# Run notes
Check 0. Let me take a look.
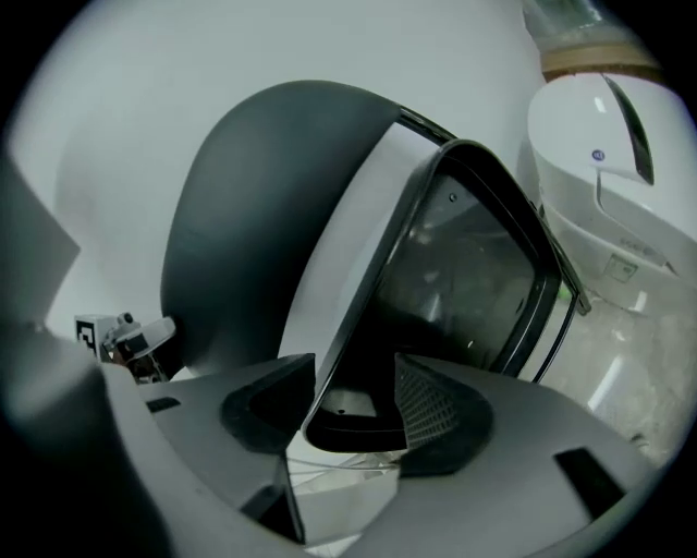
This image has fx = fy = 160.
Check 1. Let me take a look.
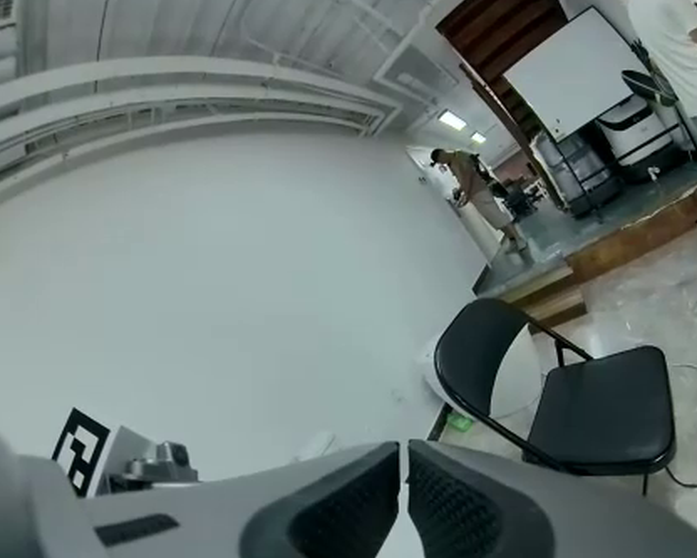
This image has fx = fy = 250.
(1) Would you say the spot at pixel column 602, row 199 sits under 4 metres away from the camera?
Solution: Yes.
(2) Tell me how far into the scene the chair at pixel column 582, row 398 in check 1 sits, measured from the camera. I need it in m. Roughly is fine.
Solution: I'd say 0.47 metres.
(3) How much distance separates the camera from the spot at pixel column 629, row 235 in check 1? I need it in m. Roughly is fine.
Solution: 1.21 metres.
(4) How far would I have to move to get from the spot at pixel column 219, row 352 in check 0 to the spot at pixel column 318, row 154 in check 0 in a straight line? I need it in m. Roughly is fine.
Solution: Roughly 0.25 metres.
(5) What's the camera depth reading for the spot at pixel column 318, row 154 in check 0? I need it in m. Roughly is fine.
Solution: Depth: 0.14 metres.
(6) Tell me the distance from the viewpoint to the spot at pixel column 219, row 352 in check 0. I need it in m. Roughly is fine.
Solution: Approximately 0.16 metres.
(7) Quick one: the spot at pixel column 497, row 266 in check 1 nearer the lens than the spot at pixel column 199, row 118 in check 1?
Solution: No.
